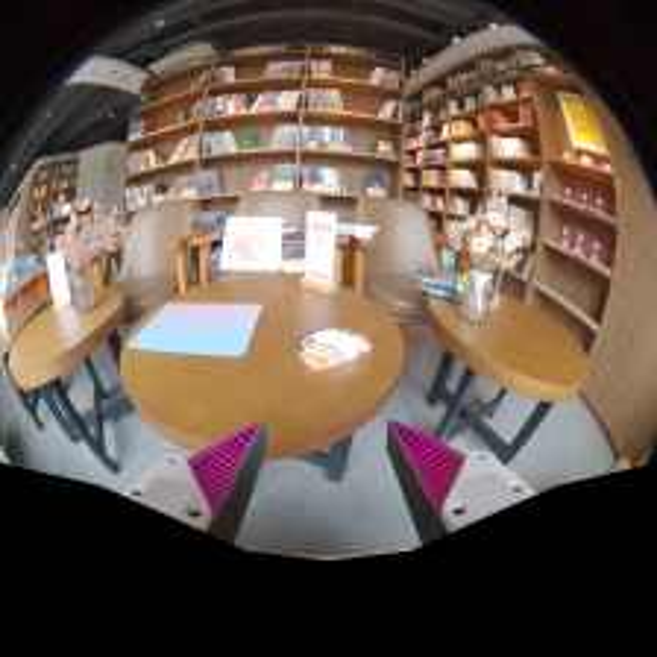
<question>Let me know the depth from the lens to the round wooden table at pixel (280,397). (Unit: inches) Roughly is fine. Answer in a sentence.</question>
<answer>From where the picture was taken, the round wooden table at pixel (280,397) is about 13 in away.</answer>
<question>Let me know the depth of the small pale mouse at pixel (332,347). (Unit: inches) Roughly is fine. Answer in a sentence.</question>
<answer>From where the picture was taken, the small pale mouse at pixel (332,347) is about 16 in away.</answer>
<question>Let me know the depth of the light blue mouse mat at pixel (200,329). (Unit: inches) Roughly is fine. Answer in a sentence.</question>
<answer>From where the picture was taken, the light blue mouse mat at pixel (200,329) is about 19 in away.</answer>
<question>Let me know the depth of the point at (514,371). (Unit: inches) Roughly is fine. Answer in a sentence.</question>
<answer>From where the picture was taken, the point at (514,371) is about 16 in away.</answer>
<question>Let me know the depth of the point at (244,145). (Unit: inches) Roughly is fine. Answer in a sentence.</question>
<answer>From where the picture was taken, the point at (244,145) is about 68 in away.</answer>
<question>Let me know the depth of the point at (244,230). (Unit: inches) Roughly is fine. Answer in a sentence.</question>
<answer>From where the picture was taken, the point at (244,230) is about 45 in away.</answer>
